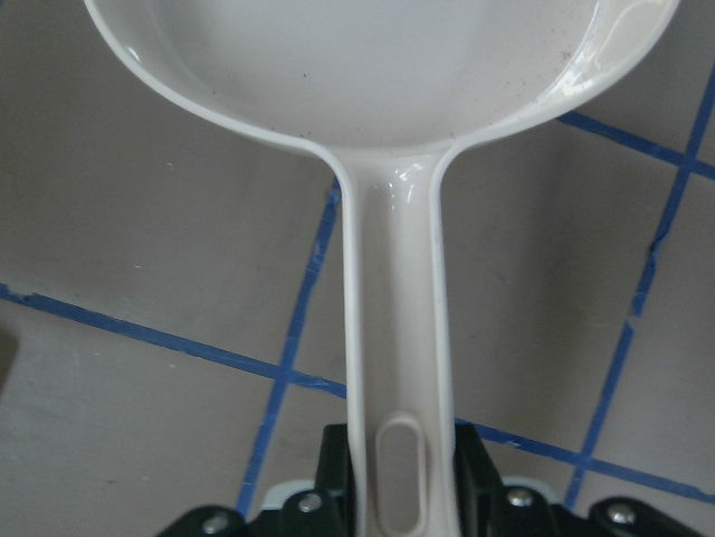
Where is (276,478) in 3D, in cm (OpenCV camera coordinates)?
(-5.8, 14.6, 36.2)

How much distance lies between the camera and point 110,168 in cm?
33.3

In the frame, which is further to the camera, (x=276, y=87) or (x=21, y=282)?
(x=21, y=282)

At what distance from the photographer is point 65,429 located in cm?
34.8

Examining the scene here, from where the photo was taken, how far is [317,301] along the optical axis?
0.352m

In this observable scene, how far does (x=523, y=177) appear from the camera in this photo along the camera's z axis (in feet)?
1.154

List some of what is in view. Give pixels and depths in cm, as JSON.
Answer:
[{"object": "handle", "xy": [397, 336], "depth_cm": 15.4}]

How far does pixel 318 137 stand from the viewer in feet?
0.680

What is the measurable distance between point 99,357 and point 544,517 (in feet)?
1.044

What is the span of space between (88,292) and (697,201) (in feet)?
1.381

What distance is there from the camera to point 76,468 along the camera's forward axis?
1.152ft

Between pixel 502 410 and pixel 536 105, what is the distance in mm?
242

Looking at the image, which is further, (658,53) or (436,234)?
(658,53)

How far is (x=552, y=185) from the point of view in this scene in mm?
354

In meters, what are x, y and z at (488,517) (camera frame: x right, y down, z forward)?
(0.027, 0.052, 0.109)

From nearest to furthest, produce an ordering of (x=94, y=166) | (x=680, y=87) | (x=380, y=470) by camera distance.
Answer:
(x=380, y=470) → (x=94, y=166) → (x=680, y=87)

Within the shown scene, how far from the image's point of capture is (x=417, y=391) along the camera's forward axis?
0.150 metres

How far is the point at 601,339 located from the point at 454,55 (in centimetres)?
24.7
